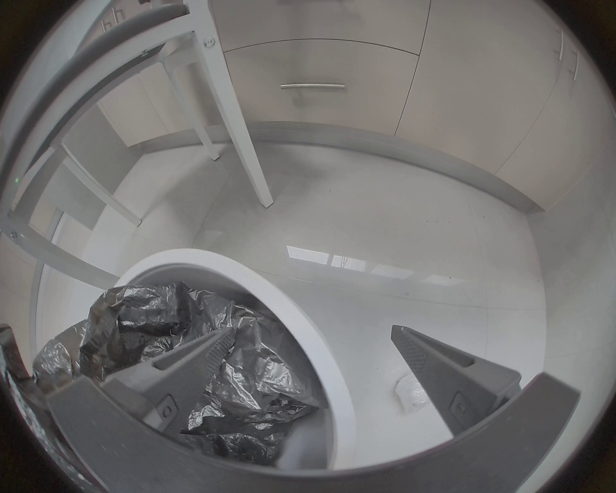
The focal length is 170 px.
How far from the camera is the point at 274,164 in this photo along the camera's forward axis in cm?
48.8

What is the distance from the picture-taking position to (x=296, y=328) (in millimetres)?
82

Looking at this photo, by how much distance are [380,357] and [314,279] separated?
20.6 cm

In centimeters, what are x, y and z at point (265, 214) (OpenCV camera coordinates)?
(-10.6, -8.1, 41.0)

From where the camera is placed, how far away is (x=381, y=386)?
245 millimetres

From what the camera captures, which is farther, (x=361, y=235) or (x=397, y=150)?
(x=397, y=150)

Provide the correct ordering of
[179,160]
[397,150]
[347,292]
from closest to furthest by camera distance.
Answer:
[347,292], [397,150], [179,160]

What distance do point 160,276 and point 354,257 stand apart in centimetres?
33.3

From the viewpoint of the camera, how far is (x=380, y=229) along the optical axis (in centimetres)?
38.1

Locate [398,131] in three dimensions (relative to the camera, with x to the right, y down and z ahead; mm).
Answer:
(243, -306, 354)

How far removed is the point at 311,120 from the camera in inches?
15.58

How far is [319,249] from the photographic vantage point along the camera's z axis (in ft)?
1.200

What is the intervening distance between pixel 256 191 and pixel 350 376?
43.5 centimetres

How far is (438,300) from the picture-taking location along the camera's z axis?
304 mm

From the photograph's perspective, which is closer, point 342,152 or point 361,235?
point 361,235

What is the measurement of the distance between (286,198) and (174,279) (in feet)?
1.164

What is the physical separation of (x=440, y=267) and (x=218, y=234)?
555mm

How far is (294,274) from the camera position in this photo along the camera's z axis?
0.344 meters

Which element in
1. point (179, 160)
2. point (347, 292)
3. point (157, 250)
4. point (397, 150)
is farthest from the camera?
point (179, 160)

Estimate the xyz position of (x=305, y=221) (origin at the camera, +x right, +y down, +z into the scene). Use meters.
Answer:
(-0.004, -0.060, 0.396)

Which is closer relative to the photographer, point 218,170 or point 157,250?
point 157,250

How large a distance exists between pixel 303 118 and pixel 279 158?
15.1 cm

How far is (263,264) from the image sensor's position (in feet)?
1.166
